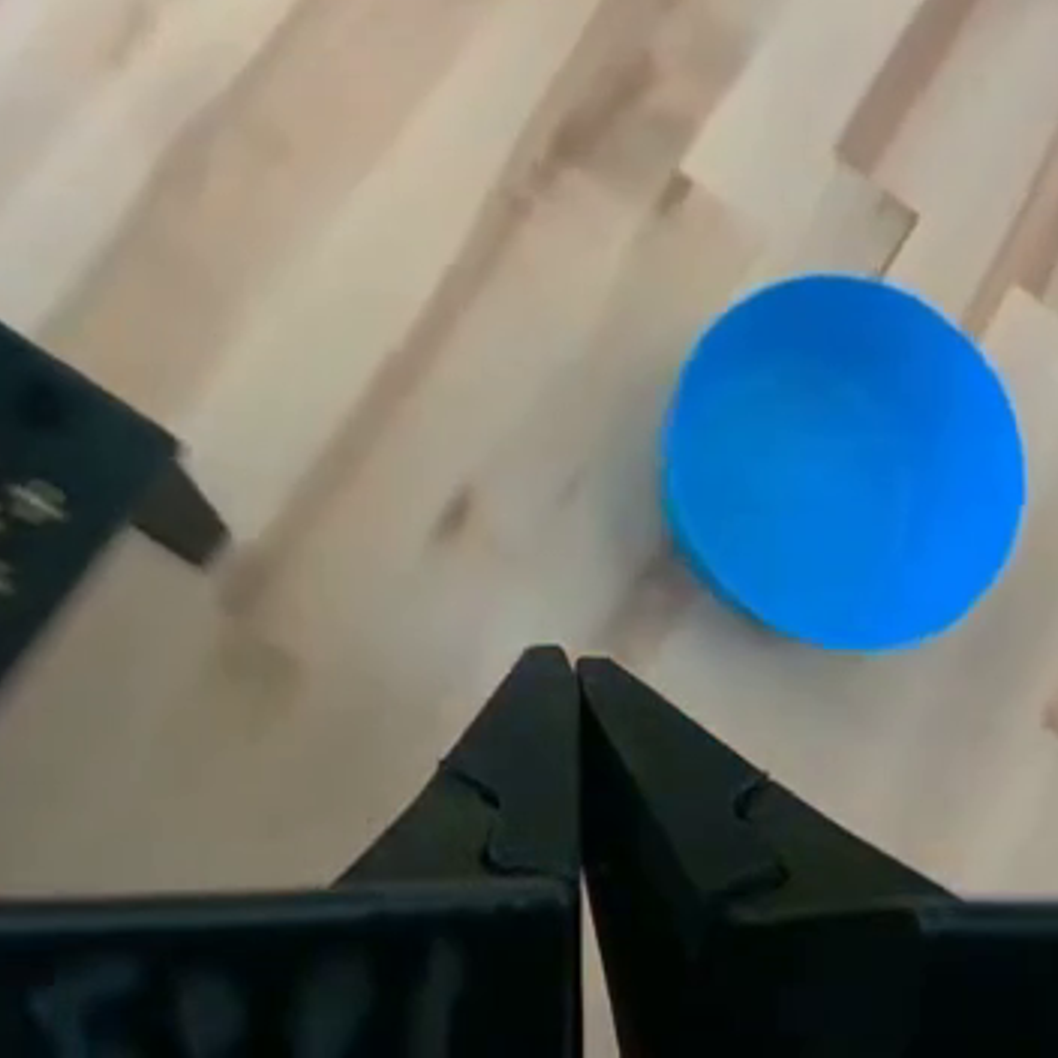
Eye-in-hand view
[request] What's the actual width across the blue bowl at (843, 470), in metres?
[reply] 0.117 m
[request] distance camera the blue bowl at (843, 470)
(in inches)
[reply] 13.6 in
